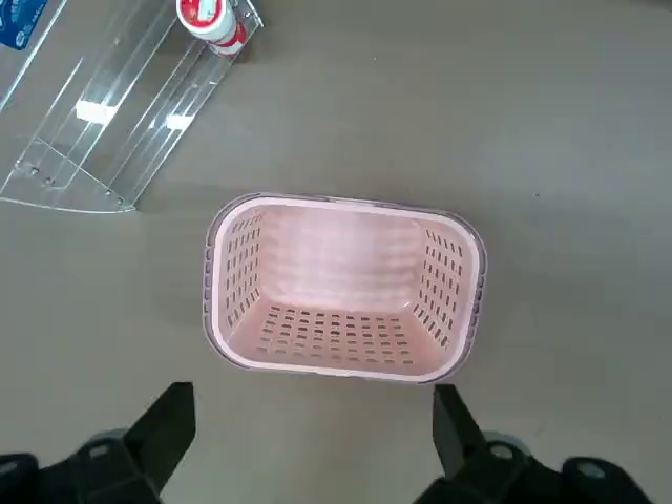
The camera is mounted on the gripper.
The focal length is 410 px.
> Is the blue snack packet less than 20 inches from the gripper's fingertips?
yes
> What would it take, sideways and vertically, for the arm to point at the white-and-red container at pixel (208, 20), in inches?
left by 5.3 inches, up by 10.4 inches
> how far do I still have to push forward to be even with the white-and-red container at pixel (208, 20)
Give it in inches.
12.0 inches
